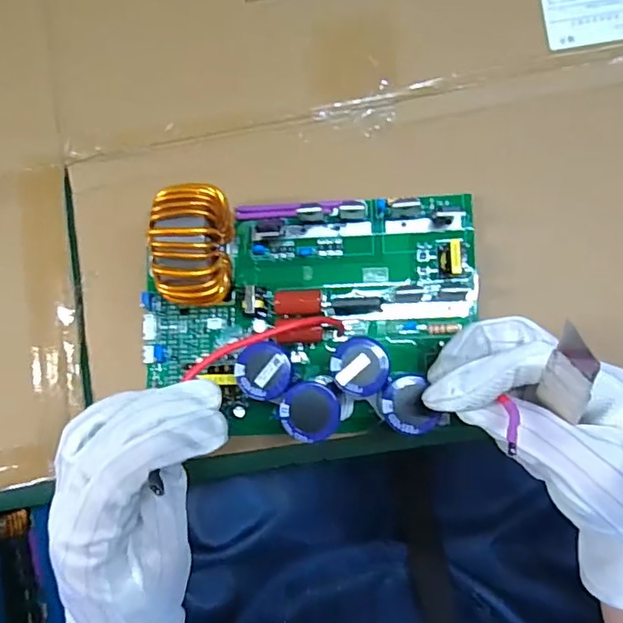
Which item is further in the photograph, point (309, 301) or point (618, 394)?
point (309, 301)

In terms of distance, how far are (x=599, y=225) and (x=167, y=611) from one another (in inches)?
12.74

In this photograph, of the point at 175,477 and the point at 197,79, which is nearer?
the point at 175,477

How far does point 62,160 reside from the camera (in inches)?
14.24

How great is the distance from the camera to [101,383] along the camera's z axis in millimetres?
342

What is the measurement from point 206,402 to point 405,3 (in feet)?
0.91

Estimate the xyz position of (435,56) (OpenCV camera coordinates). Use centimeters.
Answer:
(7.8, -16.0, 34.7)

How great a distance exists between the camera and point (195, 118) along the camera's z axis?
356mm

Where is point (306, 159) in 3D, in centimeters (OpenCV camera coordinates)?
(-0.3, -9.7, 35.1)

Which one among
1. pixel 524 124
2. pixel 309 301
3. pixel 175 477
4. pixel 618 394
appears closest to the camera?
pixel 618 394

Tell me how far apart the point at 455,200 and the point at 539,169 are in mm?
64

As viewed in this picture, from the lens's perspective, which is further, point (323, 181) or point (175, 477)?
point (323, 181)

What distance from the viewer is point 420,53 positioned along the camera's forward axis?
0.35 metres

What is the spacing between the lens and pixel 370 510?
42.7 centimetres

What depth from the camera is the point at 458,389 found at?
0.778 feet

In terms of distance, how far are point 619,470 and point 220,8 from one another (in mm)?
351

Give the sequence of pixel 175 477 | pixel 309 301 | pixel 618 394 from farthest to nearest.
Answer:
pixel 309 301, pixel 175 477, pixel 618 394

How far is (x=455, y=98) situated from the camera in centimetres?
34.6

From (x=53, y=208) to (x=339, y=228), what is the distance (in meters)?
0.19

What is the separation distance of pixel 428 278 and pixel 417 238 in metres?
0.03

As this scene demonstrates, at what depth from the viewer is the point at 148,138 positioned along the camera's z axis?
35.7 cm

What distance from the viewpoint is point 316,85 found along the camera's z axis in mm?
354

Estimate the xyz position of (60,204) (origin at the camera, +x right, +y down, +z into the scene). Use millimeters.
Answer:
(-163, -69, 358)
